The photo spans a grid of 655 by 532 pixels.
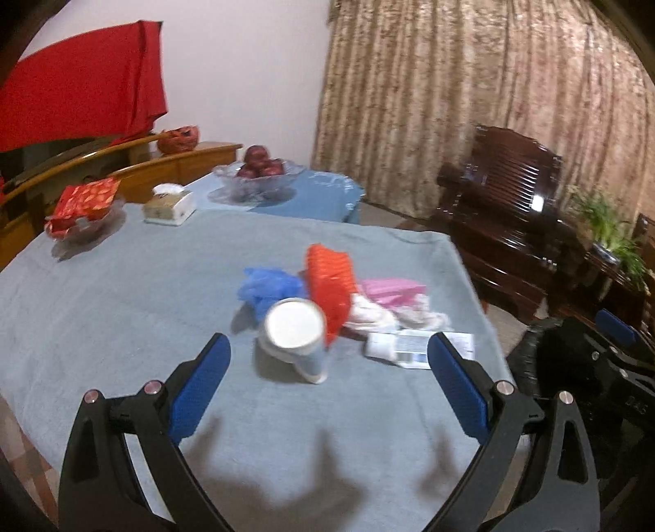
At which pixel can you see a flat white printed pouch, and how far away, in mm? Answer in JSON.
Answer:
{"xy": [409, 346], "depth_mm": 264}

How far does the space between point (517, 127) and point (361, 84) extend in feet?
4.641

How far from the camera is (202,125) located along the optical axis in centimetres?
134.9

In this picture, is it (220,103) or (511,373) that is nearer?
(511,373)

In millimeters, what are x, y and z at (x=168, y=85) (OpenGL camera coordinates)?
(-979, 1111, -977)

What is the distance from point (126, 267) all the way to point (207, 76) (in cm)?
158.0

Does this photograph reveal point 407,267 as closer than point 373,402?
No

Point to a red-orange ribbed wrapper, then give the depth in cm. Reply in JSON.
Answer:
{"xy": [330, 282], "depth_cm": 26.1}

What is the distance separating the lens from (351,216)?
107.0 centimetres

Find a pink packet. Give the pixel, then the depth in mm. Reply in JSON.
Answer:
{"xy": [391, 289], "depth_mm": 324}

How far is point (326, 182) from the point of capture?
2.933 ft

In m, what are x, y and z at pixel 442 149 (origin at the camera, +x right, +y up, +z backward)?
(0.929, 0.982, -1.760)

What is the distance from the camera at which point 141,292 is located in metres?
0.304

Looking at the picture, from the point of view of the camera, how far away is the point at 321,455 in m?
0.172

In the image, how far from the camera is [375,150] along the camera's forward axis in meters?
2.086

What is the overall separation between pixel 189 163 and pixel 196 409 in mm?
1371

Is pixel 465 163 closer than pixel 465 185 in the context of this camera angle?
No

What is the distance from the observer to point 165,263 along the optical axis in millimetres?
374

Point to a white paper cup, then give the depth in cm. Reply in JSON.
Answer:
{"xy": [296, 334], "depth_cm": 19.8}

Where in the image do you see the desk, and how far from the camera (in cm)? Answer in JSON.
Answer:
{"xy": [123, 295], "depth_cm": 29.3}

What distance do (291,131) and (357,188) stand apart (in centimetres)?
147.3

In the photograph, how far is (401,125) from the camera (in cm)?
185.9

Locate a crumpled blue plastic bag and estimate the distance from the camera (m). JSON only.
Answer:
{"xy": [266, 287], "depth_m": 0.275}
